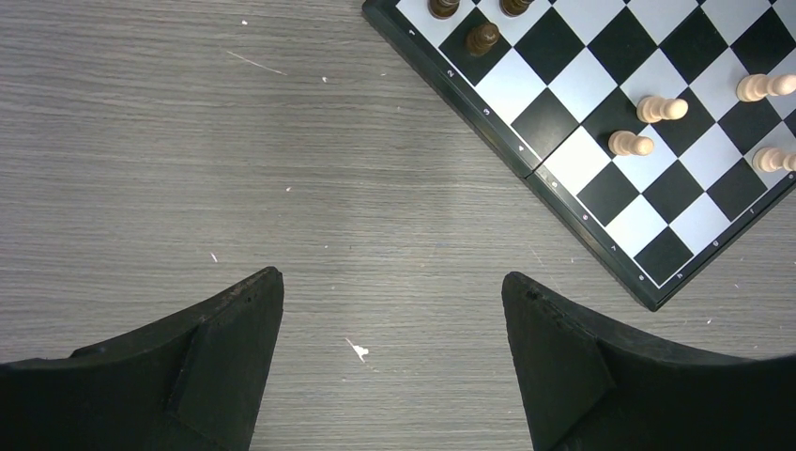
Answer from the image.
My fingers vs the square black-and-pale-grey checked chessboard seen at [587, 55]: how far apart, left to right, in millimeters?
Maybe 116 mm to the right.

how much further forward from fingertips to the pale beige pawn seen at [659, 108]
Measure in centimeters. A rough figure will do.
12 cm along the approach axis.

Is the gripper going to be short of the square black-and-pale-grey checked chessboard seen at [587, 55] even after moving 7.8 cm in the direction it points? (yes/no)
yes

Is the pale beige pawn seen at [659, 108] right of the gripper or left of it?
It's right for the pale beige pawn seen at [659, 108].

